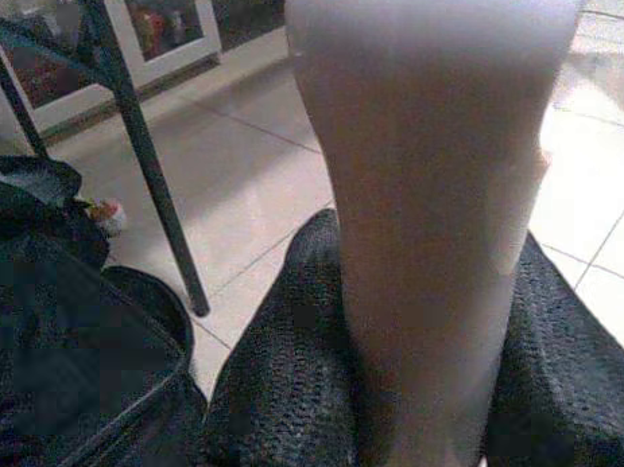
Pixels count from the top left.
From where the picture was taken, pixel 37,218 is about 92.3 cm away.
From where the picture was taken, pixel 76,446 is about 56.3 cm away.
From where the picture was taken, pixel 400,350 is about 5.9 cm away.
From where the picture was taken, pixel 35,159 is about 109.1 cm away.
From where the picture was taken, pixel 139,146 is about 77.3 cm away.
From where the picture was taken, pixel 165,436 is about 66.0 cm away.
